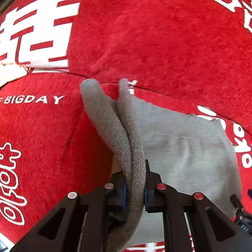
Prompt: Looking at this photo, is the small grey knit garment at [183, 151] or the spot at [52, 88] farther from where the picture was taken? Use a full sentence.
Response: Of the pair the small grey knit garment at [183, 151] and the spot at [52, 88], the one farther out is the spot at [52, 88].

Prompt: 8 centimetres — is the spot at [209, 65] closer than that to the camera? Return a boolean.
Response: false

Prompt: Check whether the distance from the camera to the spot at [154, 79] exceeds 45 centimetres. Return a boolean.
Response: false

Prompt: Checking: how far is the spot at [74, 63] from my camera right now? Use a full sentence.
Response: Along the camera's viewing axis, the spot at [74, 63] is 24.8 centimetres out.

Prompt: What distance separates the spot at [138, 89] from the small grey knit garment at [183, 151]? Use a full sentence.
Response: The distance separating the spot at [138, 89] and the small grey knit garment at [183, 151] is roughly 18.2 centimetres.

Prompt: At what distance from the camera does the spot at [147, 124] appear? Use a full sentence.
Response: The spot at [147, 124] lies at roughly 23.8 centimetres from the camera.

